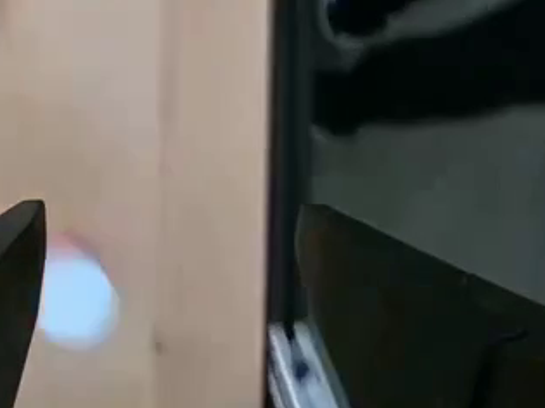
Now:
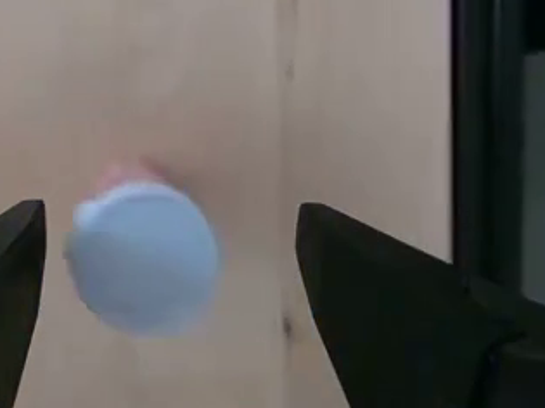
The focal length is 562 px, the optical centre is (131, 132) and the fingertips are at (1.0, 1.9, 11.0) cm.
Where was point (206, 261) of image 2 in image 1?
[108, 298]
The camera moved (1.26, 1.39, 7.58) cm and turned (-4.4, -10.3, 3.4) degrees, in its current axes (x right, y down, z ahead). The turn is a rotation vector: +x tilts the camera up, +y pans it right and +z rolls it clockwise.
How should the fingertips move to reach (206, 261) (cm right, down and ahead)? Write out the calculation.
Same point in image 1: (108, 298)
Lens distortion: small, but the point shifts too little to triangulate reliably
Depth ~ 10.0 cm
Right of the camera = (x - centre x) * depth / focal length = (206 - 131) * 10.0 / 562 = 1.3 cm
Down from the camera = (y - centre y) * depth / focal length = (261 - 132) * 10.0 / 562 = 2.3 cm
Offset = (right, down, depth) - fingertips = (1.3, 2.3, 10.0) - (1.0, 1.9, 11.0) = (0.3, 0.4, -1.0) cm
Would the fingertips close on that exact spot? yes
